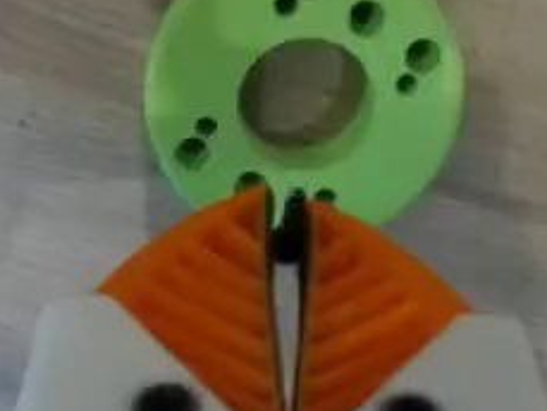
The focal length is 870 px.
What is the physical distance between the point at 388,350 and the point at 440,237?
4.90 inches

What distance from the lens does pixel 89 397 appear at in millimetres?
148

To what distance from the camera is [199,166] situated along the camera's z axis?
0.801 feet

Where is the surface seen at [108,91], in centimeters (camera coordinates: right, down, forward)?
(-4.8, -3.3, 25.3)

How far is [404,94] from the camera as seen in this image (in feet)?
0.78

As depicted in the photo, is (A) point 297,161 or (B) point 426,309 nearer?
(B) point 426,309

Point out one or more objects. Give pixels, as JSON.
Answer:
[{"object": "tiny dark screw", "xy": [285, 228]}]

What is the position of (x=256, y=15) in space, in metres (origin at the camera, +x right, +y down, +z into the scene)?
(-0.004, -0.050, 0.226)

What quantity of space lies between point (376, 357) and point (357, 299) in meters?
0.01

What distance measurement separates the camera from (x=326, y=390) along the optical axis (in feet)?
0.51

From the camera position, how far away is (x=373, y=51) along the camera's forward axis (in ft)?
0.76

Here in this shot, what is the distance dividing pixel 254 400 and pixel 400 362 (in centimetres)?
2.7

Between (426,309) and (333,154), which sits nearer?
(426,309)

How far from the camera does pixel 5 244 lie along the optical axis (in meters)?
0.27

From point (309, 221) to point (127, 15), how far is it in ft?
0.30

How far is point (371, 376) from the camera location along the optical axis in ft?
0.52

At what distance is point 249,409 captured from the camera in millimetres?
153
